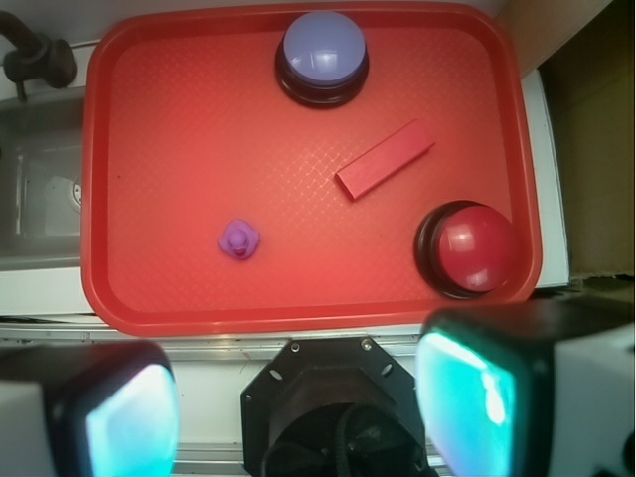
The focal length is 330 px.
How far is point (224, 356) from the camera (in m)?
0.29
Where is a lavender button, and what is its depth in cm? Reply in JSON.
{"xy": [322, 53], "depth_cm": 28.5}
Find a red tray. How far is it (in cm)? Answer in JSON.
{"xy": [198, 298], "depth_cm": 29.4}
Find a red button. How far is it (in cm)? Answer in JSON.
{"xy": [475, 248], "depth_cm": 26.3}
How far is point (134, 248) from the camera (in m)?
0.30
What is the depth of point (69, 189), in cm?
31.3
